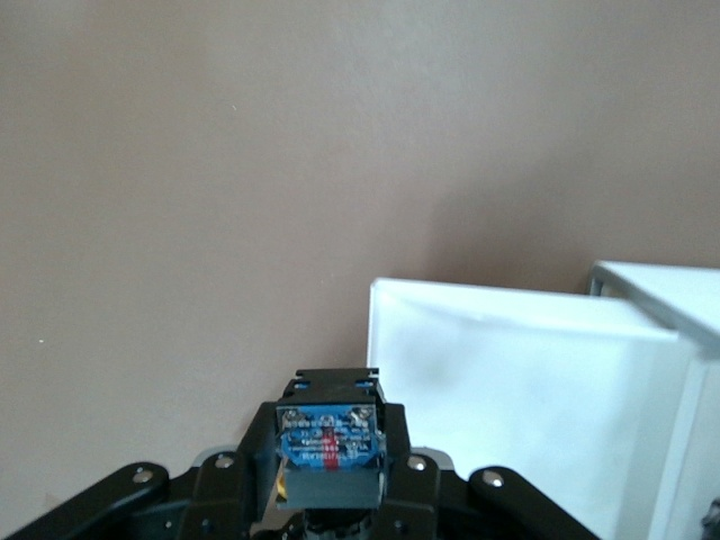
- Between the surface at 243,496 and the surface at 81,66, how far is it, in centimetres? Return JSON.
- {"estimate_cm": 41.7}
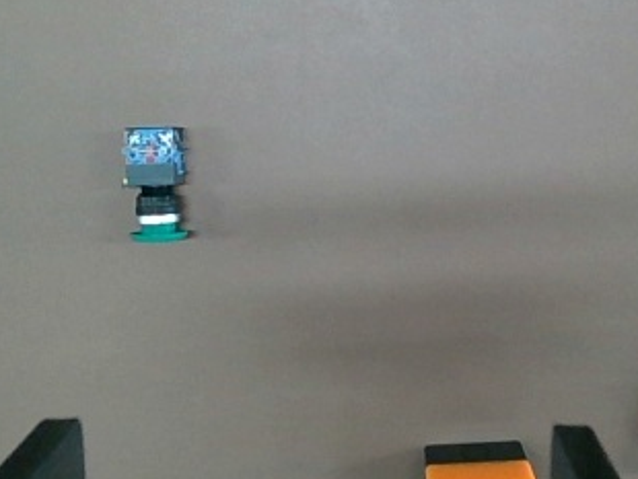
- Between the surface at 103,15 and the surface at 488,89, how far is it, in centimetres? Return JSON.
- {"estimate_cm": 27.3}
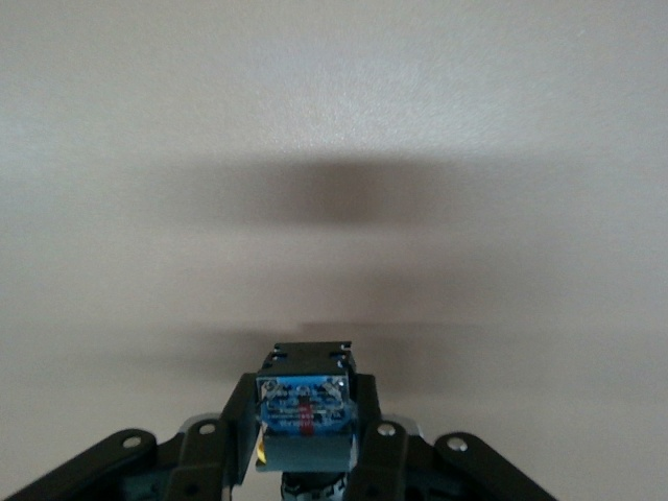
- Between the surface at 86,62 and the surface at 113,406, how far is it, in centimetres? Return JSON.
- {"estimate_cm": 17.4}
